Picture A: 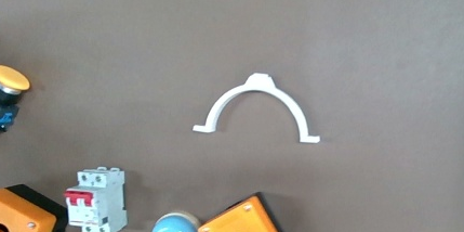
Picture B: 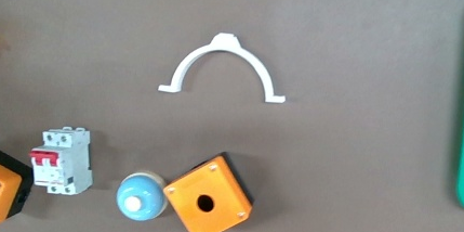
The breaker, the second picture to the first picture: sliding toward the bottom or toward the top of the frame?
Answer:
toward the bottom
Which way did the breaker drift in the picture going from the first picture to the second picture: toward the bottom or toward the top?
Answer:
toward the top
